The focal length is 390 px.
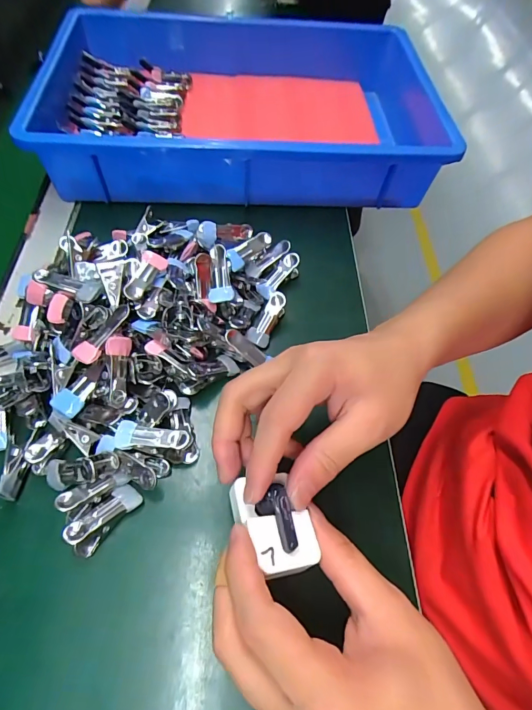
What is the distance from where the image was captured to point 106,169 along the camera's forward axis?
0.39 metres

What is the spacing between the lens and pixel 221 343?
1.059ft

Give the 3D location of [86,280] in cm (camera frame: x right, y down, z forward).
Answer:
(-14.9, -6.1, 32.0)

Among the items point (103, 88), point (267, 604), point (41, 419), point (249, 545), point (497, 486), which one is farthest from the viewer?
point (103, 88)

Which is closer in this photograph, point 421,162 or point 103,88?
point 421,162

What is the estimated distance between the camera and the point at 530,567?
27.2 cm

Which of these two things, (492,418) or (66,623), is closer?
(66,623)

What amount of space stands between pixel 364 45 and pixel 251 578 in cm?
64.7

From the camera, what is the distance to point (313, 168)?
39.3 cm

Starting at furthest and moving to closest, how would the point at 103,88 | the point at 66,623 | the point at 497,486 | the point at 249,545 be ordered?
the point at 103,88 → the point at 497,486 → the point at 66,623 → the point at 249,545

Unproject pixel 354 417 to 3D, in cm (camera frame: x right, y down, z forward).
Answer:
(4.8, 3.5, 21.5)

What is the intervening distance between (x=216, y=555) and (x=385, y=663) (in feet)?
0.43

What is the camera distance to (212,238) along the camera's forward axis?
1.277 feet

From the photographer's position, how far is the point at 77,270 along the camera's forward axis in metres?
0.32

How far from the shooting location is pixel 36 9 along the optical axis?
623 millimetres

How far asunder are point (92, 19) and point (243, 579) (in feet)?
2.15

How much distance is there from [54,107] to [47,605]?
1.622ft

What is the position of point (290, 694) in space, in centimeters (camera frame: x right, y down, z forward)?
(0.9, 13.1, 14.9)

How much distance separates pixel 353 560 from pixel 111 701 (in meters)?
0.16

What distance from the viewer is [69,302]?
0.997ft

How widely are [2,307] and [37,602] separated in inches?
9.71

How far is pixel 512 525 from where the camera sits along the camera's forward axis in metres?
0.30

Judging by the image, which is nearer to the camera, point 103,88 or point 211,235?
point 211,235
